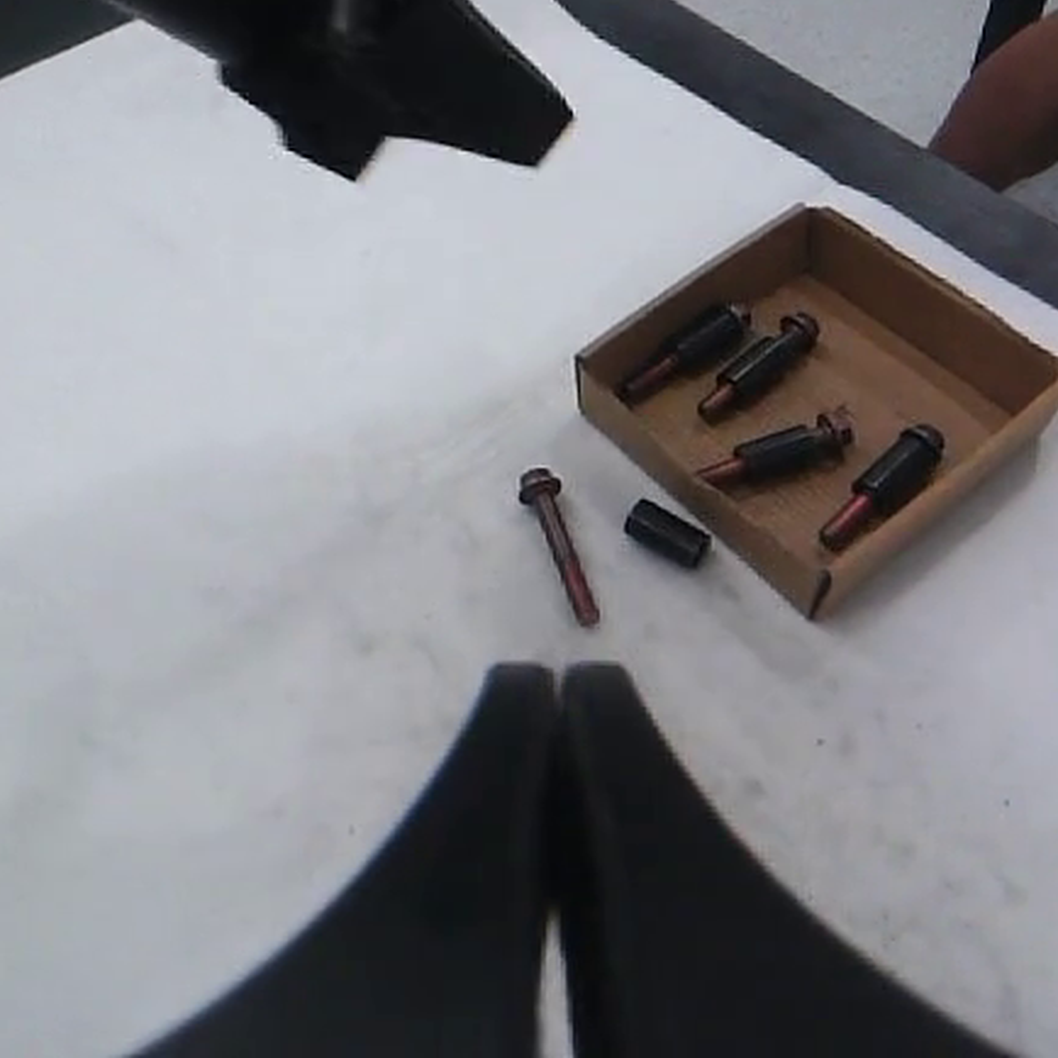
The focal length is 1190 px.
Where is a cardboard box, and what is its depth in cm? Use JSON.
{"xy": [910, 352], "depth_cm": 57.1}
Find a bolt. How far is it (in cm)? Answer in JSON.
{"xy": [542, 486], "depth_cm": 51.6}
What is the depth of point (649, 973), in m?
0.068
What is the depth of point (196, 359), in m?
0.585
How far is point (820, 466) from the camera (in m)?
0.531
